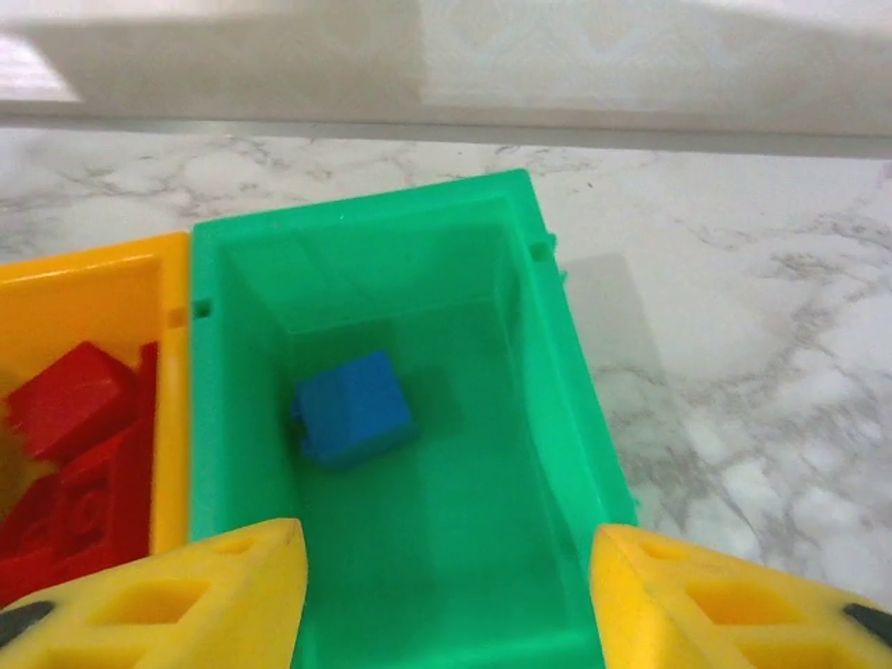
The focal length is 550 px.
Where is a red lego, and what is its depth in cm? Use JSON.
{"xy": [78, 400], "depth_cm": 21.6}
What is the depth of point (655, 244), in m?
0.27
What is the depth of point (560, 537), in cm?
20.9
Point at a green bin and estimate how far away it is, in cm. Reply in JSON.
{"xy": [450, 544], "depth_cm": 21.9}
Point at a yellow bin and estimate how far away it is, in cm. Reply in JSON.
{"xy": [119, 298], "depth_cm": 20.4}
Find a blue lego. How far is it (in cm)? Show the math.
Position in the image: (351, 407)
Endpoints: (307, 431), (401, 393)
Apparent size = √((401 − 307)² + (431 − 393)²) = 101 px
Real size ≈ 3.8 cm
Depth = focal length × real size ÷ apparent size = 550 × 3.8 ÷ 101 = 20.7 cm
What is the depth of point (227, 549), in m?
0.08
